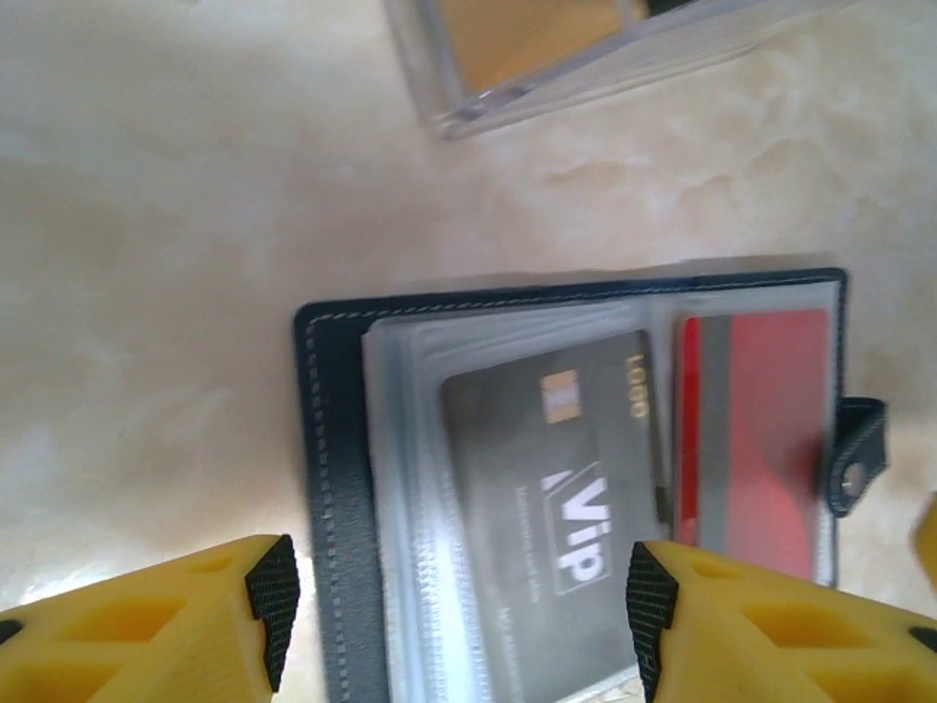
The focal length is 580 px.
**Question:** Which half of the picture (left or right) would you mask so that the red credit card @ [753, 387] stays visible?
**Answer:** left

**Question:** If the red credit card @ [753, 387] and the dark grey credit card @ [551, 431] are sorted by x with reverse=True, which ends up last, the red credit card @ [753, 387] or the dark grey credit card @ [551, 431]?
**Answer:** the dark grey credit card

